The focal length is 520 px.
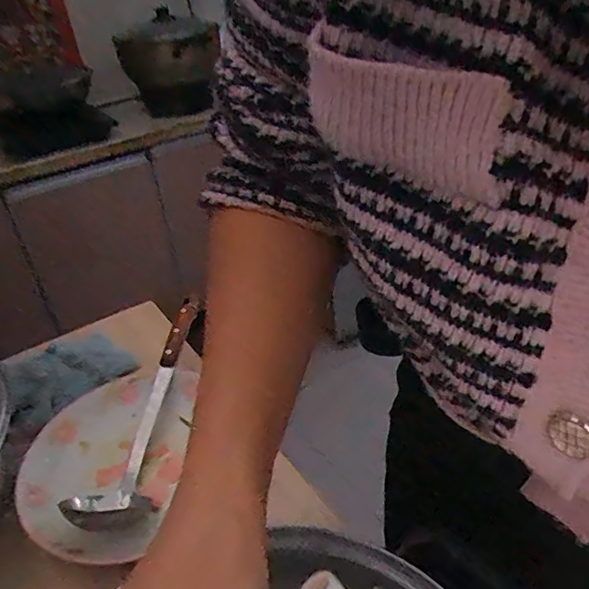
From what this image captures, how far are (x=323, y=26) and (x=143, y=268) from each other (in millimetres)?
579

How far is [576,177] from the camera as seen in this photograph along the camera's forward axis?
0.173 m

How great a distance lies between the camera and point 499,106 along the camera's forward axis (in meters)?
0.160

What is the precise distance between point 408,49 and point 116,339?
576 millimetres

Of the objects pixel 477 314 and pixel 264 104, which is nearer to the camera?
pixel 477 314

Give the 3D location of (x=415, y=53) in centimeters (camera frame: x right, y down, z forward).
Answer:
(4.3, -8.5, 18.4)

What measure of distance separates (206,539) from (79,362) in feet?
1.388

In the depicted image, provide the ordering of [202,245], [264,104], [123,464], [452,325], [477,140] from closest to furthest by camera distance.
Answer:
[477,140] → [452,325] → [264,104] → [123,464] → [202,245]

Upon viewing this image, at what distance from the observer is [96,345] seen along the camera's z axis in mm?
591

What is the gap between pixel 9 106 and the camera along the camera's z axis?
0.991ft

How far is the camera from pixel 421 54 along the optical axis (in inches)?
7.21

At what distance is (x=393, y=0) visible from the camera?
0.177m

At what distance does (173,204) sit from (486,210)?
62.7cm

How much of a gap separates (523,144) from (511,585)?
0.420m

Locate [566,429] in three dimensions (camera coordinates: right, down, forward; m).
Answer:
(0.100, 0.050, 0.192)

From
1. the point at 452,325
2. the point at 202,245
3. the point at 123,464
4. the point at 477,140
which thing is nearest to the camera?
the point at 477,140

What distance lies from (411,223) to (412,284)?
2.3 cm

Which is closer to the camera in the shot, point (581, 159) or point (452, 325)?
point (581, 159)

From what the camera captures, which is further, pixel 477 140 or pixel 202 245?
pixel 202 245

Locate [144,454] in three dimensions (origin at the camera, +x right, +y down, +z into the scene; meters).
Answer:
(-0.136, 0.145, 0.471)

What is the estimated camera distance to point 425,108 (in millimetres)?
168

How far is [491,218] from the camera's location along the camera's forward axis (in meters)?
0.173

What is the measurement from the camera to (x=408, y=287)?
20.1cm
